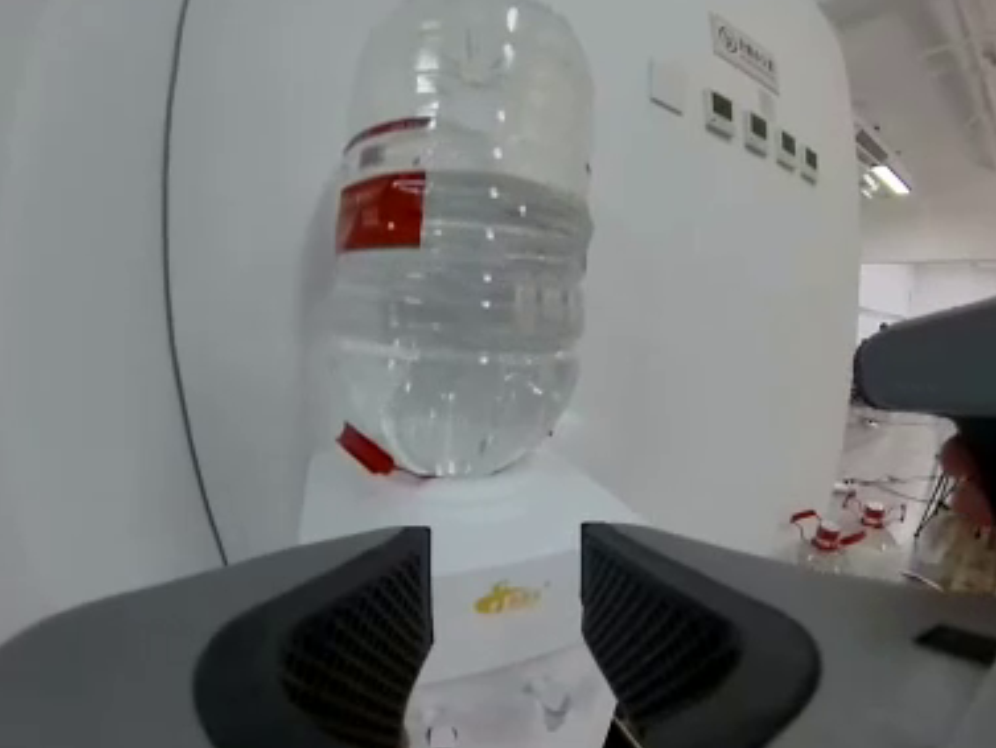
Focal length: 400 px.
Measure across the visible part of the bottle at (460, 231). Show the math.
True size ~ 21.5 cm
Endpoints: (340, 221), (587, 243)
Size in the image = sqrt((587 - 340)**2 + (243 - 221)**2) = 248 px
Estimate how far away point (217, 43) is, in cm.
37.8
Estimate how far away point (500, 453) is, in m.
0.364
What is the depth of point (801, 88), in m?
0.910
